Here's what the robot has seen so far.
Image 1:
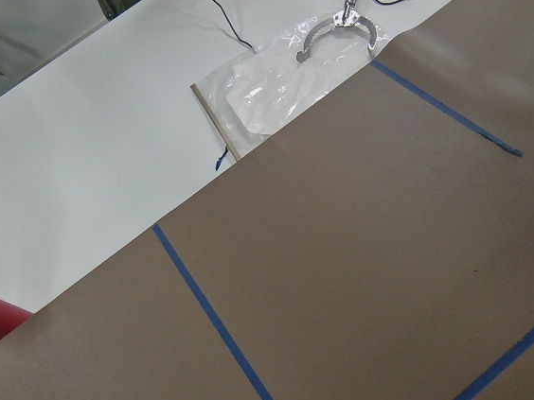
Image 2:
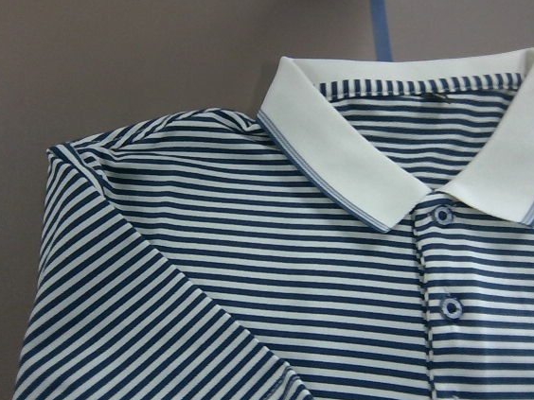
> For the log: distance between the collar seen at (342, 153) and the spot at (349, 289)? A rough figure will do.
7 cm
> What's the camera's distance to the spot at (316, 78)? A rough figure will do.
26 cm
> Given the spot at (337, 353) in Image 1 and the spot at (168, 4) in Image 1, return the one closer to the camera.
the spot at (337, 353) in Image 1
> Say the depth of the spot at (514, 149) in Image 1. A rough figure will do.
53 cm
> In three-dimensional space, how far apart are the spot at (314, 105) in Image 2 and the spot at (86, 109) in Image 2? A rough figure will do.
14 cm
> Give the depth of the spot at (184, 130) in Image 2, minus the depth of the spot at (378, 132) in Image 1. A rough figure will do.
-35 cm
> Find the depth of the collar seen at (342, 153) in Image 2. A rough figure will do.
24 cm
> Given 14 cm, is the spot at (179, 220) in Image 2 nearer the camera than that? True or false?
false
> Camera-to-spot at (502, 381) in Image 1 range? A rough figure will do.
41 cm
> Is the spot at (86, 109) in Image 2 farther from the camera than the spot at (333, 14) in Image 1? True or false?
false
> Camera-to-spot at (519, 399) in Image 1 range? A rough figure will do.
40 cm
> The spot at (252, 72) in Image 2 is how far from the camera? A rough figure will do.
28 cm
